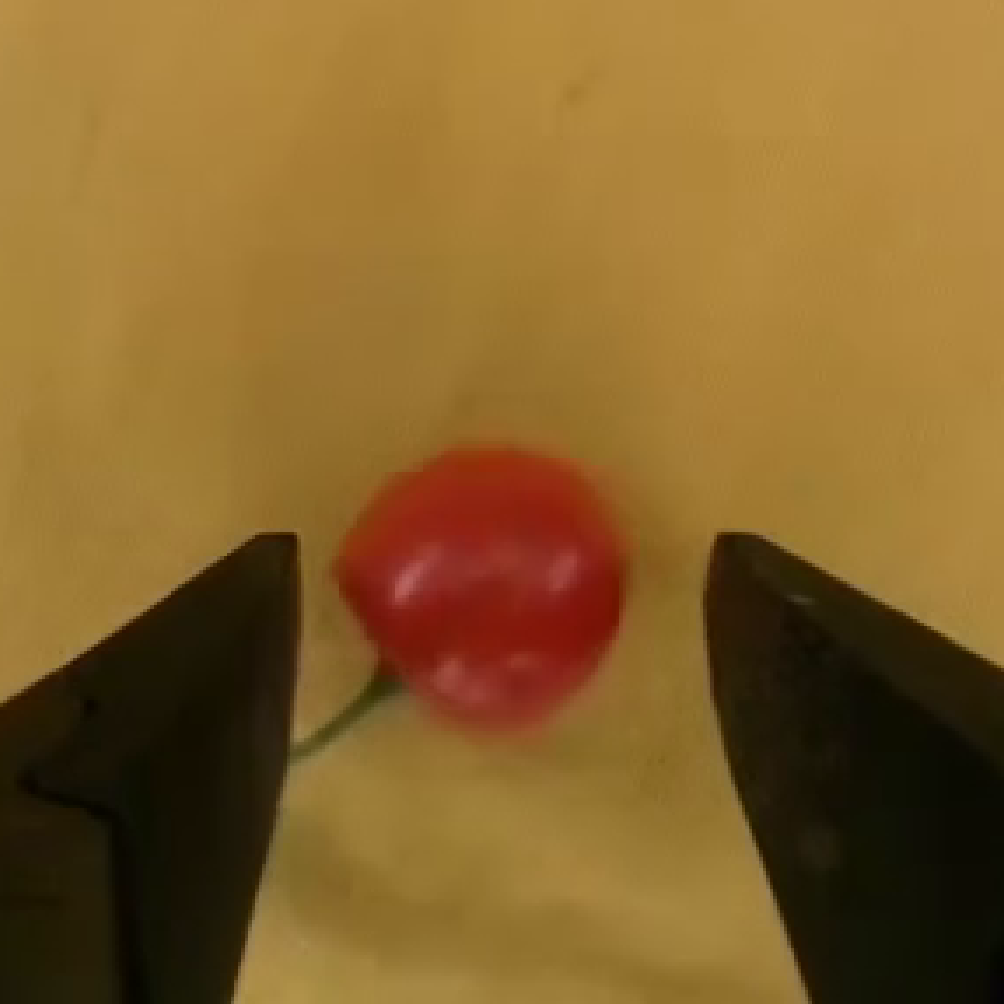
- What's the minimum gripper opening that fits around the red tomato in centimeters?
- 2.4 centimeters
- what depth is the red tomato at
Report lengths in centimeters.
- 9.7 centimeters
